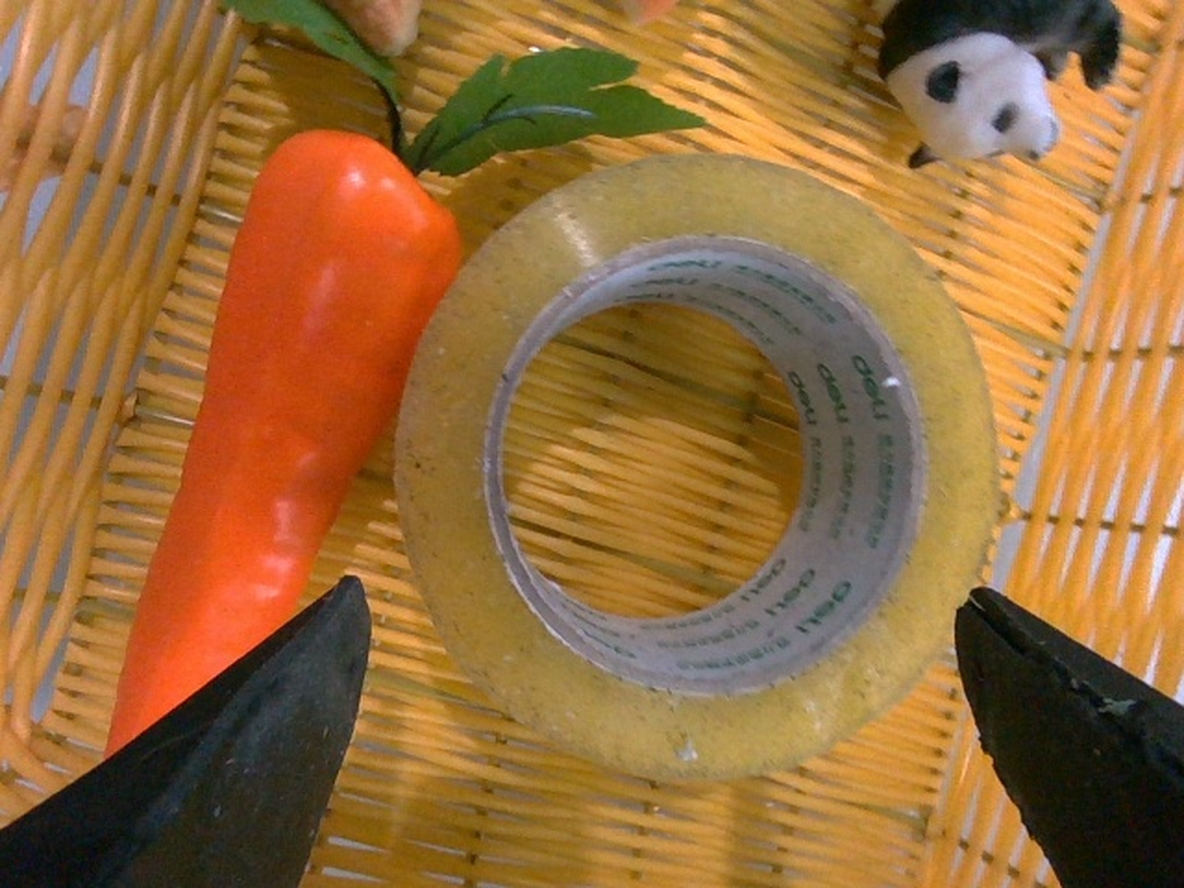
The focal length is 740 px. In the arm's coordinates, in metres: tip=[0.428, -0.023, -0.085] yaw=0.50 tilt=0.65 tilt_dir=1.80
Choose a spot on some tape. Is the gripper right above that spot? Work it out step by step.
Tape: at (685, 711)
Going straight down, the gripper lands at: (559, 575)
Gap right in the picture ≈ 0.013 m
Gap up in the picture ≈ -0.020 m
Picture right, in the arm's axes = (cos(yaw), sin(yaw)) = (cos(0.50), sin(0.50)) = (0.878, 0.479)
Picture up, in the arm's axes = (-sin(yaw), cos(yaw)) = (-0.479, 0.878)
Move = gap right × picture right + gap up × picture up = 0.013 × (0.878, 0.479) + (-0.020) × (-0.479, 0.878) = (0.021, -0.011) m
New position = tip + move = (0.428, -0.023) + (0.021, -0.011) = (0.449, -0.034) m
Length of the move = √(0.021² + (-0.011)²) = 0.024 m
Lined up (within 0.02 m)? 0.024 ≥ 0.02, so no
